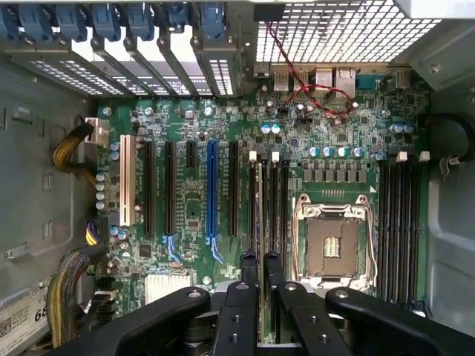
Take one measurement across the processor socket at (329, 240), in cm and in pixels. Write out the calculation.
Physical size ≈ 7.8 cm
Edge pixels: (292, 240), (372, 242)
Size in pixels = sqrt((372 - 292)^2 + (242 - 240)^2) = 80 px
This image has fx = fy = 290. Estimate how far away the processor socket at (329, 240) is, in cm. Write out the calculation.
Distance = focal length * physical size / size in pixels = 290 * 7.8 / 80 = 28.3 cm
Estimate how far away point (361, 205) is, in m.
0.28
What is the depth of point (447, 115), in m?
0.24
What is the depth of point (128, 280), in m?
0.29
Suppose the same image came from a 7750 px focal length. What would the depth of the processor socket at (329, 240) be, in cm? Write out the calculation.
Distance = focal length * physical size / size in pixels = 7750 * 7.8 / 80 = 755.6 cm
